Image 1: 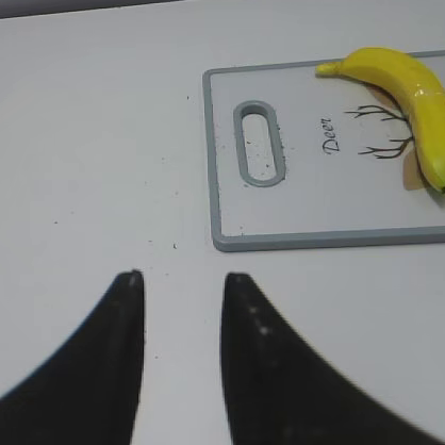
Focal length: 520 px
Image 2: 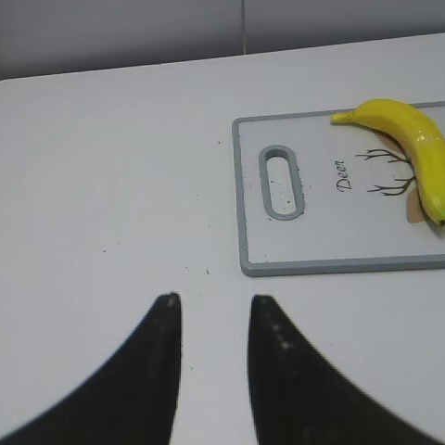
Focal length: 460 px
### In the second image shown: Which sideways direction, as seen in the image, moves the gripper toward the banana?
Right.

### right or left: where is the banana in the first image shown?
Right.

